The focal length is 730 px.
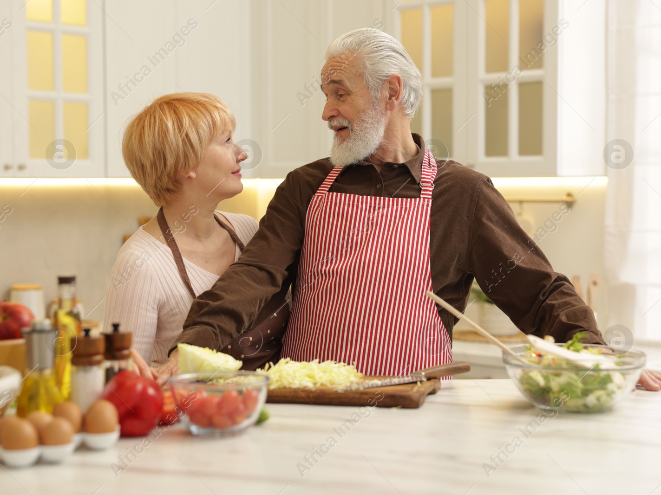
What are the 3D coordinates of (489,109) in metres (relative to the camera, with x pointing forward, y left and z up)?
(2.96, -0.64, 0.56)

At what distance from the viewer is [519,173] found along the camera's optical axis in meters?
2.88

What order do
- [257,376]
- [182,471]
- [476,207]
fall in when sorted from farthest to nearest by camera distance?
[476,207]
[257,376]
[182,471]

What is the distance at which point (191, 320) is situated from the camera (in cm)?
163

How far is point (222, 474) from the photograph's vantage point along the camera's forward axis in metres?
0.93

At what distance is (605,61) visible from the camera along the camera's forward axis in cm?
283

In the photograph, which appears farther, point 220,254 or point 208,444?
point 220,254

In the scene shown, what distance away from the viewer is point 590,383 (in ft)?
3.86

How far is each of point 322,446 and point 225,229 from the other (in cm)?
104

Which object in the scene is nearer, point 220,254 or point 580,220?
point 220,254

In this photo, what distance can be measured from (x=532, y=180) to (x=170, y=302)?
1.90 m

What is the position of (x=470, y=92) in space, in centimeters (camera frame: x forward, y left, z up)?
(298, -57, 64)

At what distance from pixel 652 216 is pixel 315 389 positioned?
6.30ft

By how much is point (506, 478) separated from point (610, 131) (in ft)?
7.13

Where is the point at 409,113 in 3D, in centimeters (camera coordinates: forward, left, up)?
(207, -22, 38)

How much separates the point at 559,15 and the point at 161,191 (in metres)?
1.71

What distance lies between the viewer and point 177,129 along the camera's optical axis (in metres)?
1.82

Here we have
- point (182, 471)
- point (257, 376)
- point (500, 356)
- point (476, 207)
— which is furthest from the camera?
point (500, 356)

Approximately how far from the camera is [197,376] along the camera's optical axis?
3.83 ft

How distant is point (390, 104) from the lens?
2.01 meters

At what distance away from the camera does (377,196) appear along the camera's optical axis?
1898 mm

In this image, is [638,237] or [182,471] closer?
[182,471]

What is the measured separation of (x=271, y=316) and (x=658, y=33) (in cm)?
184
